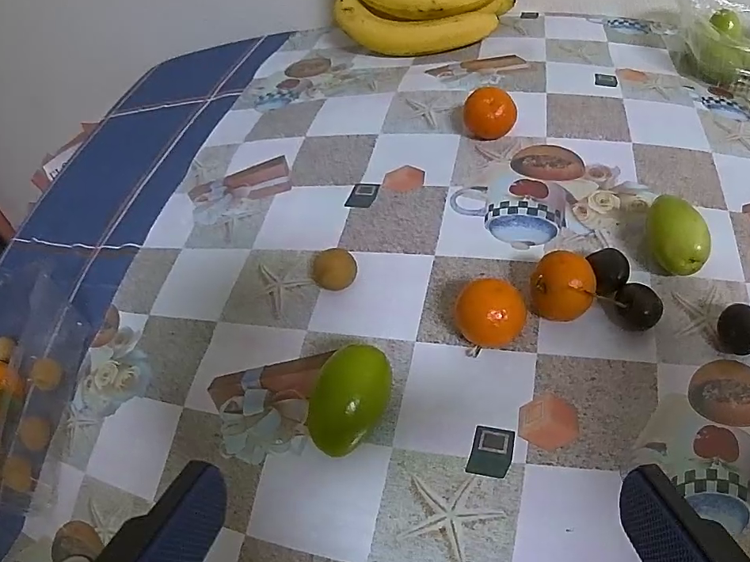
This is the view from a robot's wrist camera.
Operator: i need the depth for the smooth green oblong fruit at pixel column 355, row 382
Robot: That's 22.6 cm.
Operator: How wide does the hand have to open to take the smooth green oblong fruit at pixel column 355, row 382?
Robot: Something like 3.5 cm.
Operator: What size is the smooth green oblong fruit at pixel column 355, row 382 along its longest edge?
Robot: I'd guess 5.7 cm.
